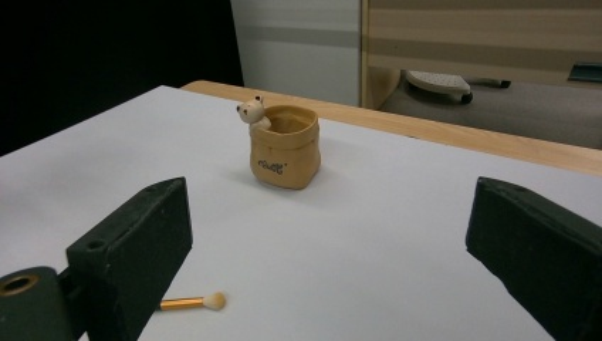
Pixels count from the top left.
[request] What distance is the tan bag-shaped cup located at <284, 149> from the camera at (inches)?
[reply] 12.8 inches
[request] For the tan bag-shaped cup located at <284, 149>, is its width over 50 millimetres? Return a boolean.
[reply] True
